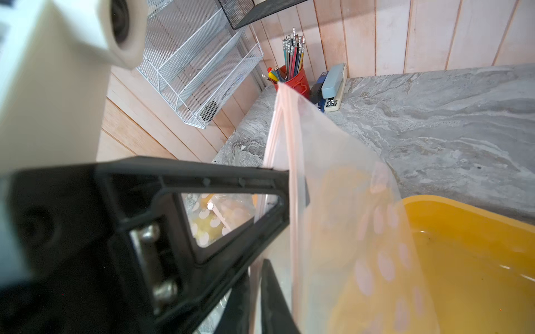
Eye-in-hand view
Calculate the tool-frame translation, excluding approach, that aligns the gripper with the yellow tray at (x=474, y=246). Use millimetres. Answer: Move 284 millimetres to the right and 110 millimetres down.
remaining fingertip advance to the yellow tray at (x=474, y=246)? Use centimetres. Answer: Estimated 11.4 centimetres.
